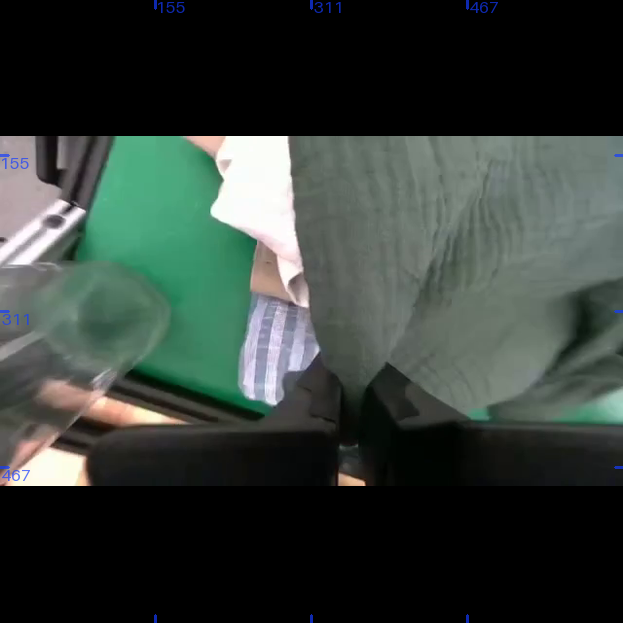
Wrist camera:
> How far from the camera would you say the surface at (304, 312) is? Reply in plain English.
The distance from the camera to the surface at (304, 312) comes out to 8.8 inches.
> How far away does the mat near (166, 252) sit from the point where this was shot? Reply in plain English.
Looking through the camera, the mat near (166, 252) is about 9.6 inches away.
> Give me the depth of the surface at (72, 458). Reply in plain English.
The surface at (72, 458) sits 9.9 inches from the camera.
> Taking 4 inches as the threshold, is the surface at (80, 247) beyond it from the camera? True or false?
true
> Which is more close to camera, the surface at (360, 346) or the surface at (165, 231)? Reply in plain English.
In the comparison between the surface at (360, 346) and the surface at (165, 231), the closer to the camera is the surface at (360, 346).
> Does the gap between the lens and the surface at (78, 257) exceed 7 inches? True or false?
true
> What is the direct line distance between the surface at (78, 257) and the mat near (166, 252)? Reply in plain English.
The segment joining the surface at (78, 257) and the mat near (166, 252) has a length of 2.5 inches.
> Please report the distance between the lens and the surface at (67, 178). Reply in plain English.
The z-distance from the camera to the surface at (67, 178) is 8.9 inches.
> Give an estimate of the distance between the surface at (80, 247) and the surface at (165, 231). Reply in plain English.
The surface at (80, 247) and the surface at (165, 231) sit about 2.5 inches from each other.
